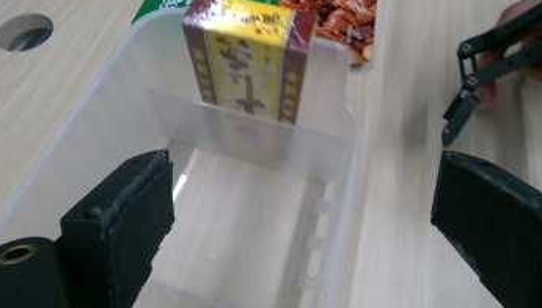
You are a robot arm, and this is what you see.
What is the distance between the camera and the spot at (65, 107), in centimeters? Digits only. 27.5
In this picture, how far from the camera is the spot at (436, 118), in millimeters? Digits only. 284
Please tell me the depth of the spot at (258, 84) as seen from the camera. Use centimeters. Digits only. 17.7
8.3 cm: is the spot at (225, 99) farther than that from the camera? Yes
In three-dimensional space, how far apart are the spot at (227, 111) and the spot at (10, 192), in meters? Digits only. 0.171
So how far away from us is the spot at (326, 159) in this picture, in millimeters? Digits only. 222
